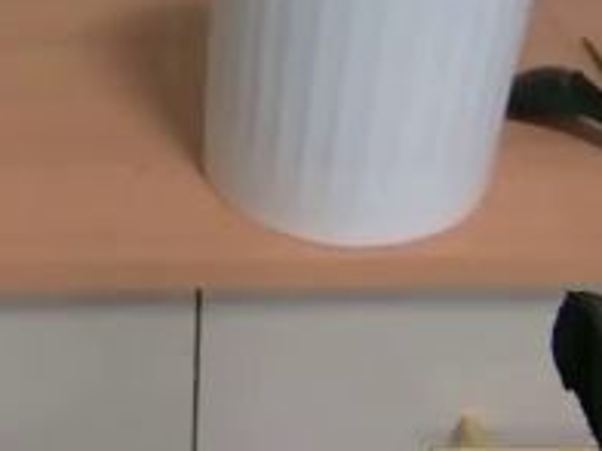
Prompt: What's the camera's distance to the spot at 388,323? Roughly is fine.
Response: The spot at 388,323 has a depth from the camera of 504 millimetres.

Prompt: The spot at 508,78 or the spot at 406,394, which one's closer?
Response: The spot at 406,394 and the spot at 508,78 differ in depth, and the closer of them is the spot at 508,78.

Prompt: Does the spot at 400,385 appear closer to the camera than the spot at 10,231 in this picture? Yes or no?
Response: No

